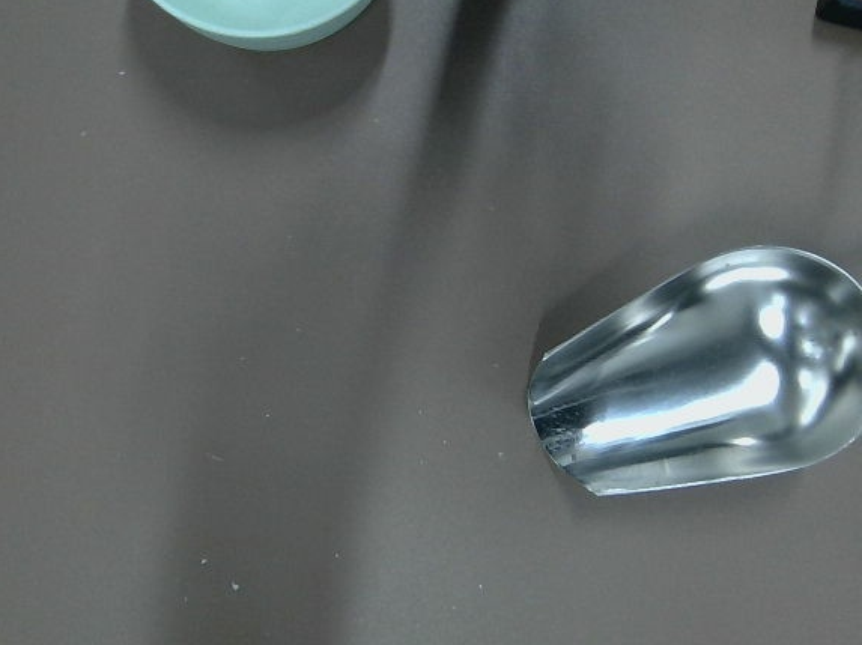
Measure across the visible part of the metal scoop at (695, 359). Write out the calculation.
Physical span ≈ 9.8 cm
Endpoints: (683, 272), (714, 483)
Span in pixels = sqrt((714 - 683)^2 + (483 - 272)^2) = 213 px
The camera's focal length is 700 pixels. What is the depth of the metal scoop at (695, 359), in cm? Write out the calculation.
Depth = focal length * physical span / span in pixels = 700 * 9.8 / 213 = 32.2 cm
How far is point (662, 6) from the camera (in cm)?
35.0
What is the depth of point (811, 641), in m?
0.326
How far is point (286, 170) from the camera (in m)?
0.349
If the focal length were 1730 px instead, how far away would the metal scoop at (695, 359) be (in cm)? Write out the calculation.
Depth = focal length * physical span / span in pixels = 1730 * 9.8 / 213 = 79.6 cm
